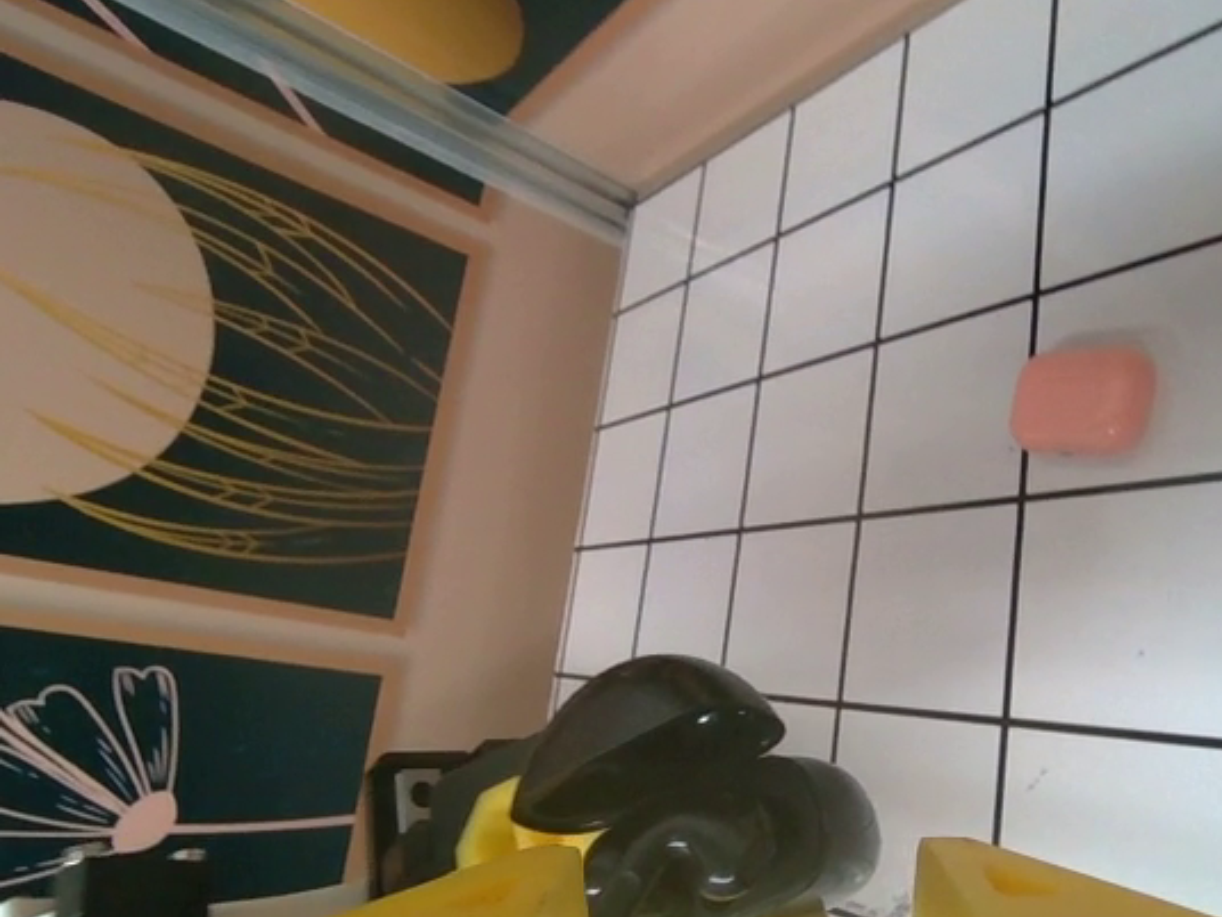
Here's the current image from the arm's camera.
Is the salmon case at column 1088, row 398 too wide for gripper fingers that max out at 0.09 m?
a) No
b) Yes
a
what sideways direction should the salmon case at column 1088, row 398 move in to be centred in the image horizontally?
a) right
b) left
b
